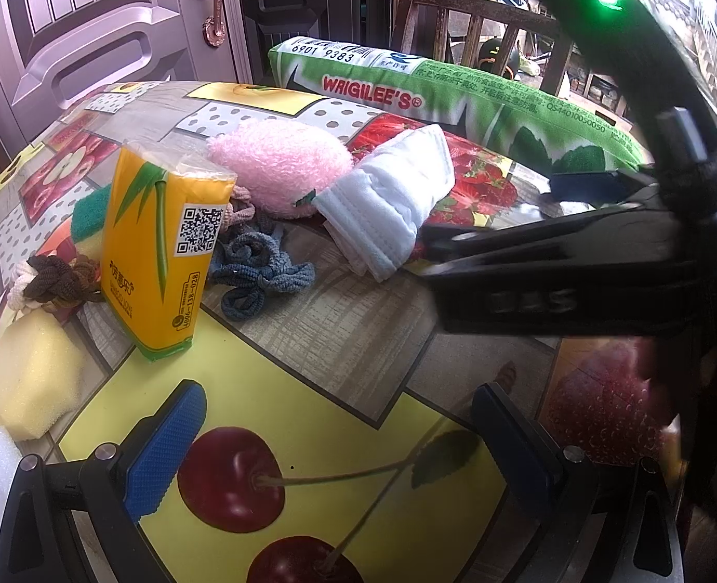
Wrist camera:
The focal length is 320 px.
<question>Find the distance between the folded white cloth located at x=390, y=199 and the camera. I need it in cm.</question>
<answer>12.9 cm from the camera.</answer>
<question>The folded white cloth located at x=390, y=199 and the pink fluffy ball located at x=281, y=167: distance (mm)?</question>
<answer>approx 50 mm</answer>
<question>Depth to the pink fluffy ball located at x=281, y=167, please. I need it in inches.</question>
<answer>Maybe 5.2 in.</answer>
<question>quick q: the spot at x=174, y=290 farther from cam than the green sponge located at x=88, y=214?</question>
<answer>No.</answer>
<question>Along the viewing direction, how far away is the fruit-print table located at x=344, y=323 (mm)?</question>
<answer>Around 129 mm.</answer>
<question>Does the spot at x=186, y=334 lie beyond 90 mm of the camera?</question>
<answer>Yes.</answer>
